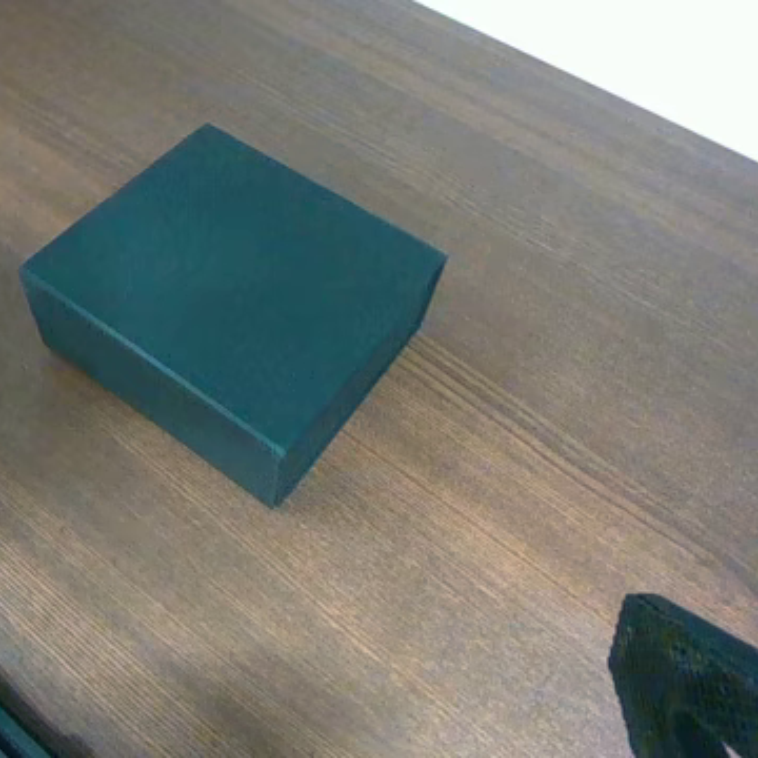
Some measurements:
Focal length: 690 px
How far is it from the fingertips to the box at (230, 293)?
Answer: 33.2 cm
